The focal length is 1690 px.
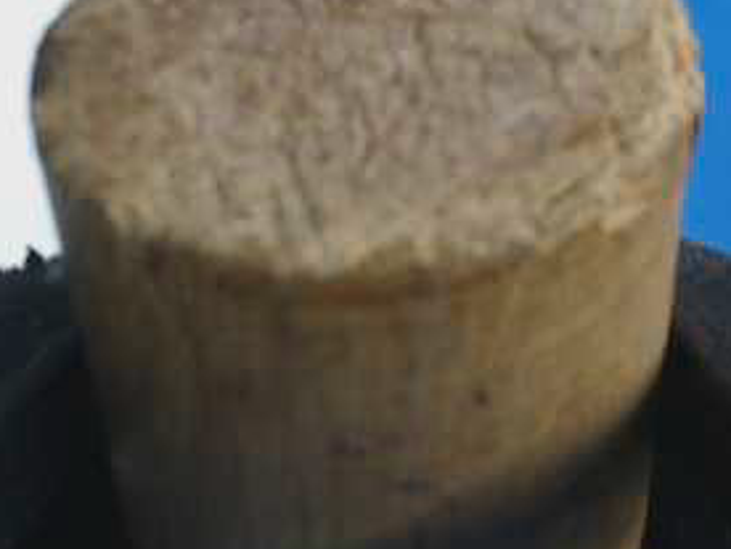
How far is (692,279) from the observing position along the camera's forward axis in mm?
135

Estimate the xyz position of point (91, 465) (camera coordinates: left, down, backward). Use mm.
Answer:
(21, 15, -131)

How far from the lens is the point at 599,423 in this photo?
10.5cm

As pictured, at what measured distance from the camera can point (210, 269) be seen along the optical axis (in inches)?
3.55

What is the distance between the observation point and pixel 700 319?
0.12 m

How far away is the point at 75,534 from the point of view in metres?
0.13

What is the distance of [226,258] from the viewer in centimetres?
9.0

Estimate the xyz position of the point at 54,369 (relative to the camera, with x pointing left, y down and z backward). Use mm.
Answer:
(21, 6, -116)

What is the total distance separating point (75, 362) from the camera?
12.0cm

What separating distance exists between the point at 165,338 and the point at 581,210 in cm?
2.5

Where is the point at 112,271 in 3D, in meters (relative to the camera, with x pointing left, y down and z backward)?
(0.014, 0.000, -0.095)

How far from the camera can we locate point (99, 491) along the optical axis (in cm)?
13.6

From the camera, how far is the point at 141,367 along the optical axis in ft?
0.33
